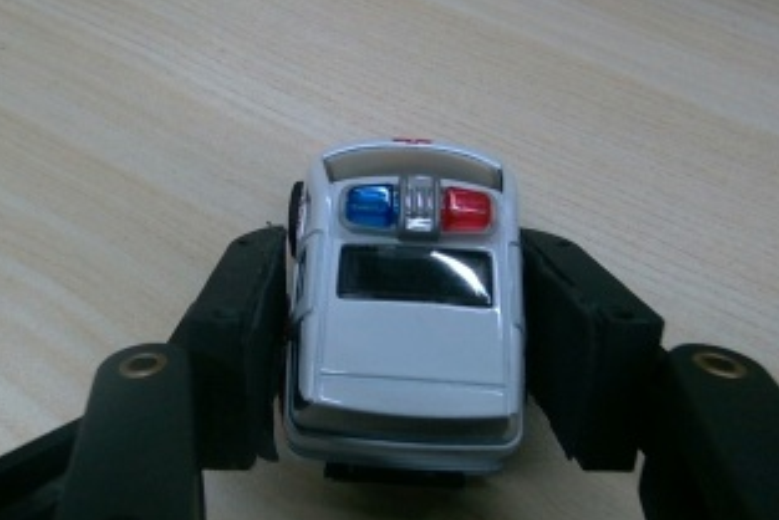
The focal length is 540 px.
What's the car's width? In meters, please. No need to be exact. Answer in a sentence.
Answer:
The car measures 0.03 metres across.
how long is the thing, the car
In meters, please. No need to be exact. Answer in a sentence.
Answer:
The longest visible dimension of the car is 0.05 metres.
